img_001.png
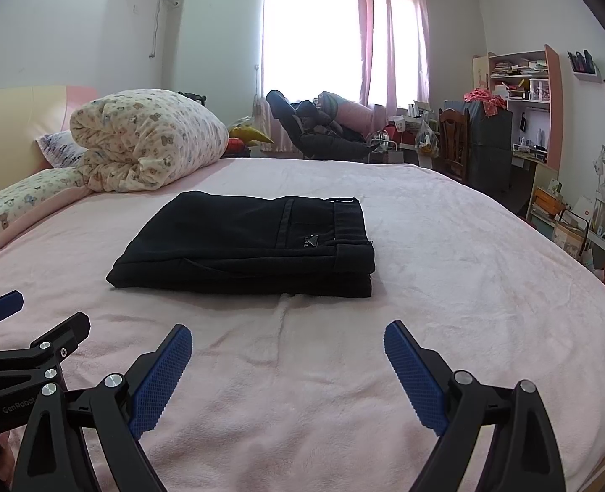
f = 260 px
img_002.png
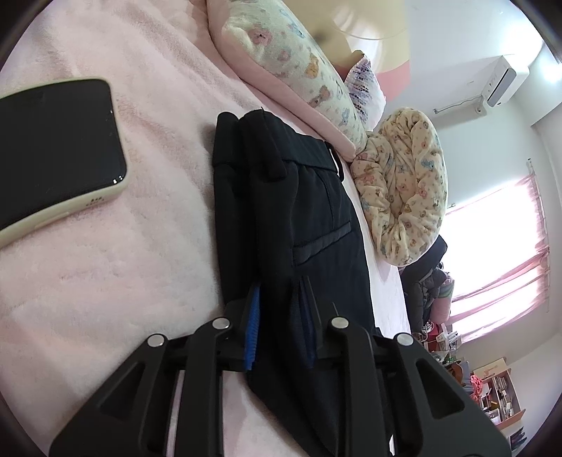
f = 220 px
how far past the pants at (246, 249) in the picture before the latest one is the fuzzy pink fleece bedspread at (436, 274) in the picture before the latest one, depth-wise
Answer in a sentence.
The distance from the camera to the fuzzy pink fleece bedspread at (436, 274) in the picture before the latest one minus the distance to the pants at (246, 249) in the picture before the latest one comes out to 53 mm.
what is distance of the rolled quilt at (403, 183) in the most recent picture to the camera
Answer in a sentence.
The rolled quilt at (403, 183) in the most recent picture is at a depth of 617 mm.
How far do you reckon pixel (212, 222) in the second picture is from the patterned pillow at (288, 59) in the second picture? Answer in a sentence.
The distance of pixel (212, 222) in the second picture from the patterned pillow at (288, 59) in the second picture is about 214 mm.
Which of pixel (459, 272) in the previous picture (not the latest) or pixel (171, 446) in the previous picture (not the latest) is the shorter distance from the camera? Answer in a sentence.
Of pixel (459, 272) in the previous picture (not the latest) and pixel (171, 446) in the previous picture (not the latest), the shallower in depth is pixel (171, 446) in the previous picture (not the latest).
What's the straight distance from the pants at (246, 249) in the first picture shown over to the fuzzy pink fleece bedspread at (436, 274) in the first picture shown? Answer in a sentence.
Going straight from the pants at (246, 249) in the first picture shown to the fuzzy pink fleece bedspread at (436, 274) in the first picture shown covers 258 mm.
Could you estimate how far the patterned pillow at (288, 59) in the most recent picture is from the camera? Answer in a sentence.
The distance between the lens and the patterned pillow at (288, 59) in the most recent picture is 195 mm.
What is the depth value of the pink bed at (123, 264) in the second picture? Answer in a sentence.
The z-distance from the camera to the pink bed at (123, 264) in the second picture is 70 mm.
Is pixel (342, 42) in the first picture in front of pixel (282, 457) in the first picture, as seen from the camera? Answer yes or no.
no
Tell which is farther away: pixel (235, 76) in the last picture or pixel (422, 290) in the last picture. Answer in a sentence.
Between pixel (235, 76) in the last picture and pixel (422, 290) in the last picture, the object deeper in the scene is pixel (422, 290) in the last picture.
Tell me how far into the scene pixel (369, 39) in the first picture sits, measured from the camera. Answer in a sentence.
Seen from the camera, pixel (369, 39) in the first picture lies at a depth of 1795 mm.
